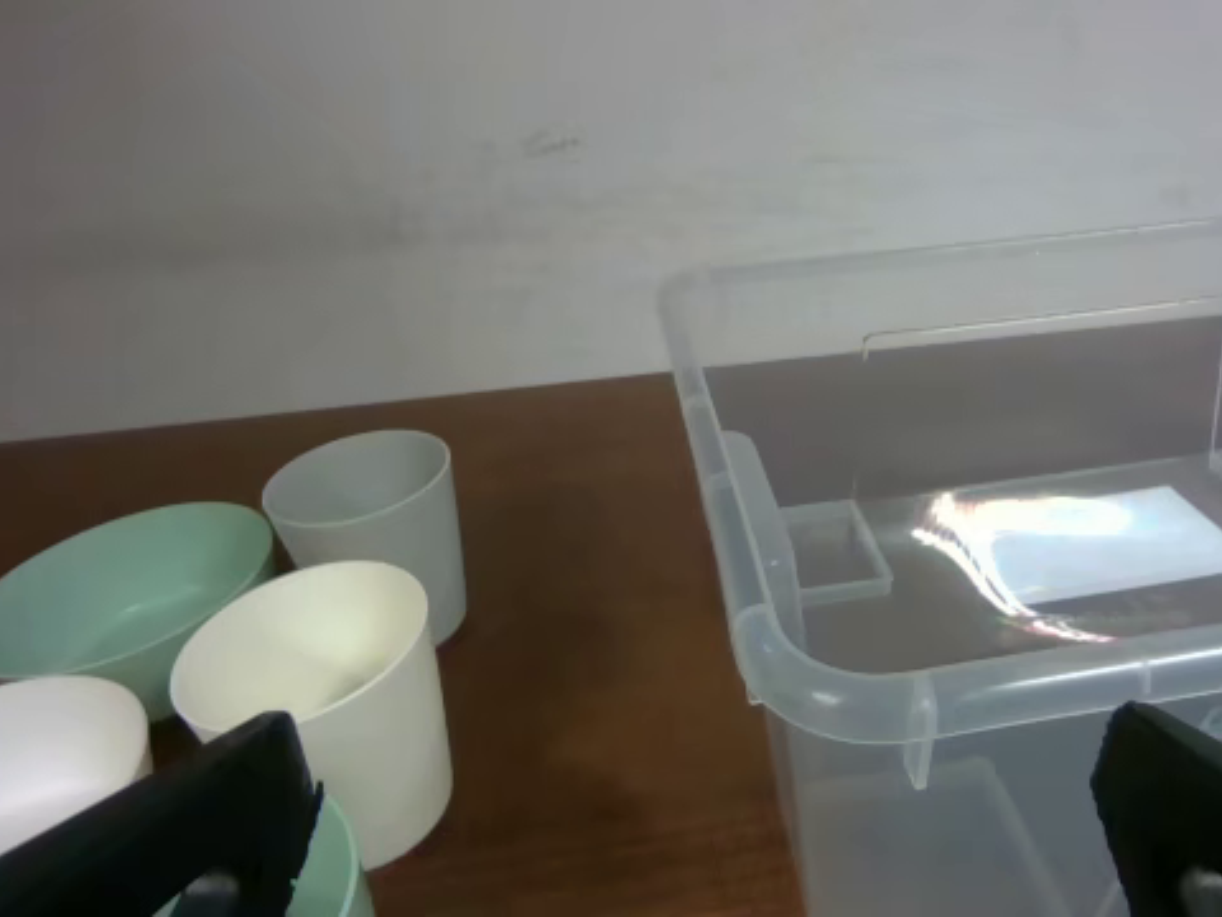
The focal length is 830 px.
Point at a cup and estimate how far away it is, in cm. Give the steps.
Position in the image: (357, 523)
Opposite edges: (288, 550), (455, 532)
Apparent span = √((455 − 288)² + (550 − 532)²) = 168 px
Real span ≈ 6.5 cm
Distance from the camera = focal length × real span / apparent span = 830 × 6.5 / 168 = 32.1 cm
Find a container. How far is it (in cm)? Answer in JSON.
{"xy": [1103, 480], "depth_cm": 44.7}
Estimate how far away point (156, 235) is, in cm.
54.1
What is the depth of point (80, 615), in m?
0.392
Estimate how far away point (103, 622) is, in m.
0.400
